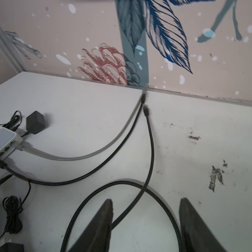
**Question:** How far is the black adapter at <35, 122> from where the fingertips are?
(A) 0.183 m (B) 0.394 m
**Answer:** B

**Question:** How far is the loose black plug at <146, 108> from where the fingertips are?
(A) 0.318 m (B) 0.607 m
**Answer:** A

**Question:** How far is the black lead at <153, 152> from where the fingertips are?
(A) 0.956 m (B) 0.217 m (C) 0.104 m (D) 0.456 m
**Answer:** B

